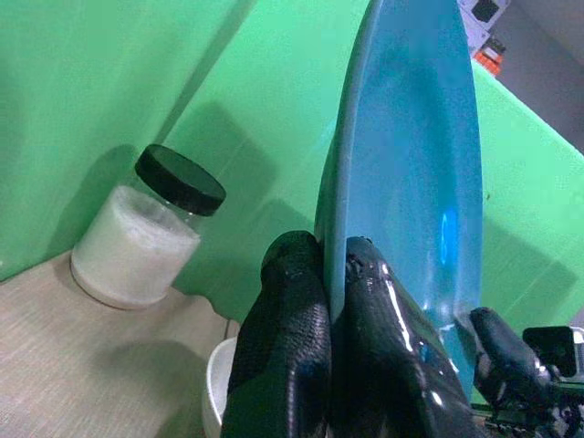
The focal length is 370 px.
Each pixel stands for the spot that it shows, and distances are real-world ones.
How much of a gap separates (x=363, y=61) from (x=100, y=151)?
1.120ft

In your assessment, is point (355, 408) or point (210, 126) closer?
point (355, 408)

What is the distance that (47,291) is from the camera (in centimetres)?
34.5

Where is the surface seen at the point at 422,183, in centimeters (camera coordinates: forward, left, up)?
(19.7, -6.8, 1.9)

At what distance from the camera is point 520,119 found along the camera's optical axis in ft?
1.544

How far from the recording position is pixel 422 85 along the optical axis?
171 millimetres

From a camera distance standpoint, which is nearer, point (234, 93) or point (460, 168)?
point (460, 168)

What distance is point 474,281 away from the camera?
0.787 ft

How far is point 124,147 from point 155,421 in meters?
0.266

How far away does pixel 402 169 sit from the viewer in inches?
7.08

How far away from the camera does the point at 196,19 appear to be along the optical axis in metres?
0.370

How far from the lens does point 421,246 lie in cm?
20.7

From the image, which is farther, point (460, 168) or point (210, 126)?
point (210, 126)

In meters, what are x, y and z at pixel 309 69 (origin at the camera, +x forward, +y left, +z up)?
(0.437, -0.018, 0.177)

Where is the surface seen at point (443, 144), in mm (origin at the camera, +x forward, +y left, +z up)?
(202, -82, 41)

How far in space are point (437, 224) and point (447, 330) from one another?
6.6 cm

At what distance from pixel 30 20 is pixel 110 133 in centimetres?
15.4

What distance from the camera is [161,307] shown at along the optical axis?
17.17 inches

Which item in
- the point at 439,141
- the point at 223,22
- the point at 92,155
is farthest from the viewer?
the point at 223,22

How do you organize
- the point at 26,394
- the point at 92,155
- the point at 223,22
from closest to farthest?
the point at 26,394, the point at 92,155, the point at 223,22

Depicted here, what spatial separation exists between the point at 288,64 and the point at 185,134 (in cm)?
14.8

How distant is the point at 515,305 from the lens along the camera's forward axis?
0.560m

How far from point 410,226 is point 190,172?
0.889ft
